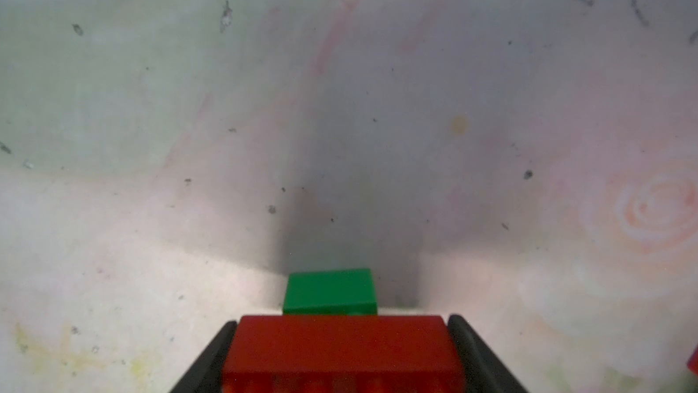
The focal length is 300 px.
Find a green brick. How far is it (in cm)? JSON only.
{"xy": [330, 292], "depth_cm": 10.6}
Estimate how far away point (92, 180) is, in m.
0.107
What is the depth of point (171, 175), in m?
0.107
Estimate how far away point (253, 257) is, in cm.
11.4
